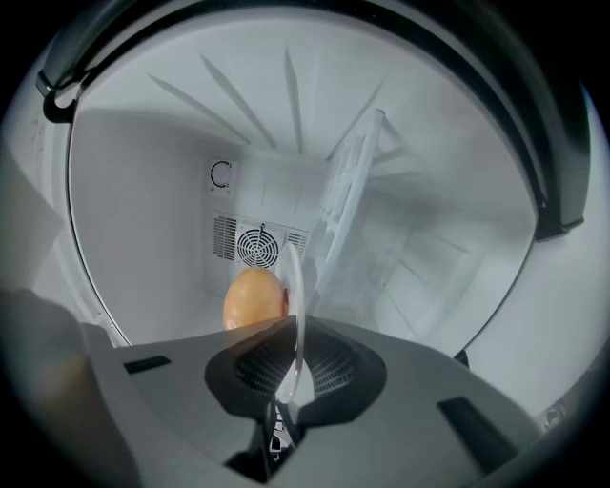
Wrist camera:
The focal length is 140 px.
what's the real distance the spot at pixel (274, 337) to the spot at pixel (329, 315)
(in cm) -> ~28.5cm
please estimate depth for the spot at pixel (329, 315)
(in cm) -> ~32.7cm
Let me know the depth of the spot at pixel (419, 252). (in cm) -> ~18.8cm
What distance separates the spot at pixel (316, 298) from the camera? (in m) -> ~0.106m
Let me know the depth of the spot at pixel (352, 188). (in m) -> ~0.072m
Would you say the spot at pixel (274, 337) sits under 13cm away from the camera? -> Yes
